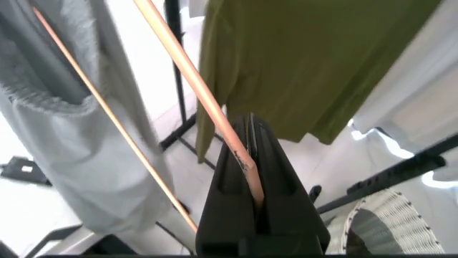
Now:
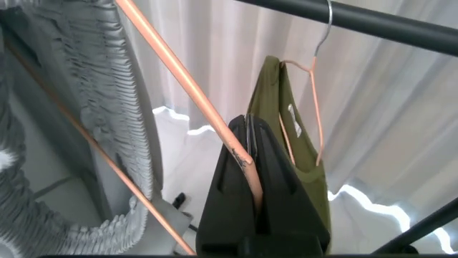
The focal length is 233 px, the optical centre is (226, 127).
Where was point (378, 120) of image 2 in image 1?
[442, 53]
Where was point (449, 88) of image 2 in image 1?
out of view
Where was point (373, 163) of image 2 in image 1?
[417, 106]
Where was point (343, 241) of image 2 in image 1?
[357, 176]
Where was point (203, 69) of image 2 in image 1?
out of view
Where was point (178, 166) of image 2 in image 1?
hidden
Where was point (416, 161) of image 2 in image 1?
out of view
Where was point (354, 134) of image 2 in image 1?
[406, 68]
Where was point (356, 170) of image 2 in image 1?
[394, 111]
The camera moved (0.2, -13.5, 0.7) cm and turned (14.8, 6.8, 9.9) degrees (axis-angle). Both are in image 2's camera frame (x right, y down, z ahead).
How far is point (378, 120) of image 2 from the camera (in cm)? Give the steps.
In image 1: (442, 53)
Lens distortion: too large to triangulate
Depth ≈ 99.8 cm
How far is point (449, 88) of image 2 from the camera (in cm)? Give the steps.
In image 1: out of view, so can't triangulate
Depth ≈ 79.9 cm
